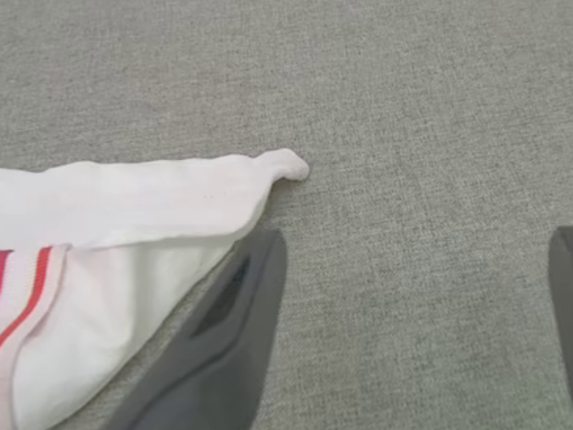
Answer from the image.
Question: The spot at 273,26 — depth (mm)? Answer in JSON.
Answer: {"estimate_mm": 281}

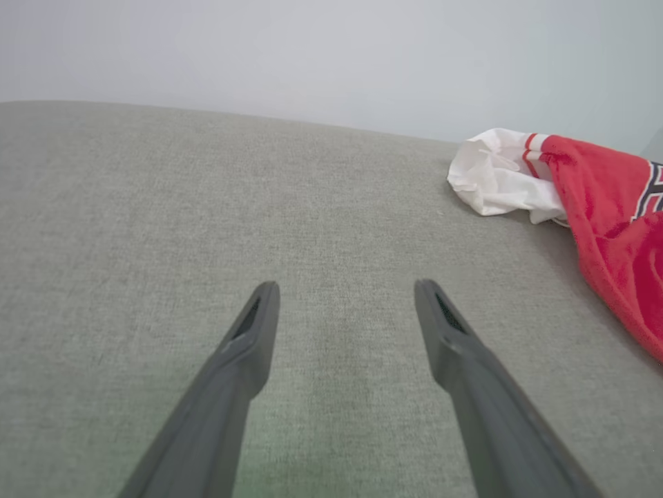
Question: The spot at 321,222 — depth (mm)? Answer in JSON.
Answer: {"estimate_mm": 223}

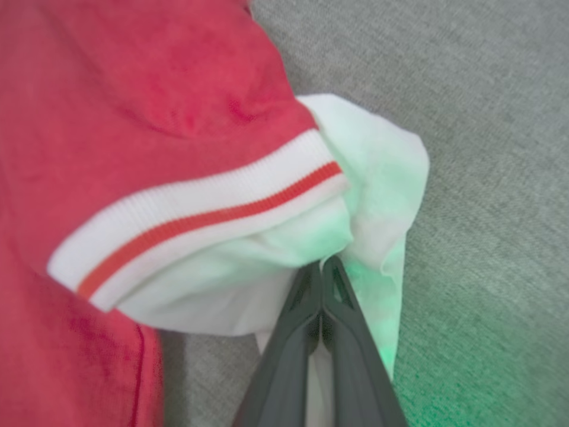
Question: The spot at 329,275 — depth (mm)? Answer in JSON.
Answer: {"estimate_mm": 83}

